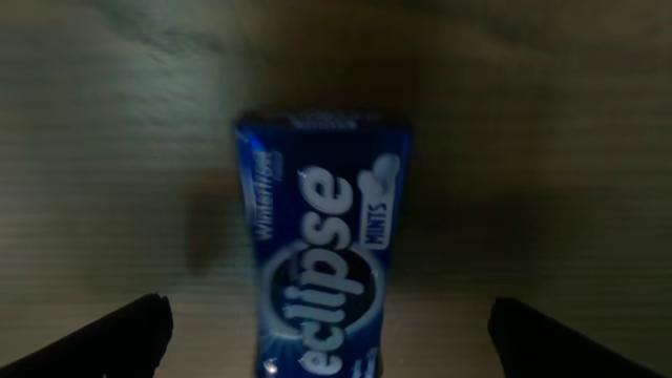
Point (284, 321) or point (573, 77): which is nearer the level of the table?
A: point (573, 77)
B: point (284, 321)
A: point (573, 77)
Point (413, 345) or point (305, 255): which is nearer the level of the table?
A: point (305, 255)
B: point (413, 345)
B: point (413, 345)
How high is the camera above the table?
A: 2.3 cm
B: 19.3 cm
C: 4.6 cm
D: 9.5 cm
D: 9.5 cm
